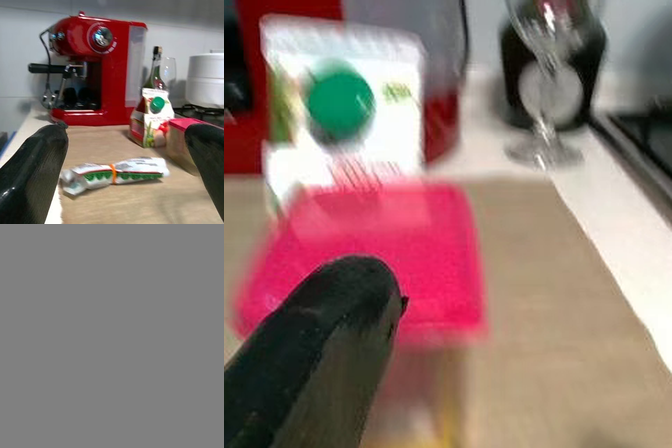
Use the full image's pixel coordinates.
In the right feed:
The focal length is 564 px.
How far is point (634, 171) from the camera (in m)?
0.452
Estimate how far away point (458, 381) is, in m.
0.212
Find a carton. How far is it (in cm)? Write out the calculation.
Pixel: (338, 110)
Edge pixels: (270, 114), (421, 111)
Size in the image = √((421 − 270)² + (114 − 111)²) = 151 px
Real size ≈ 6.5 cm
Distance from the camera = focal length × real size ÷ size in the image = 564 × 6.5 ÷ 151 = 24.3 cm
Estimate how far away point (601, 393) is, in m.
0.213
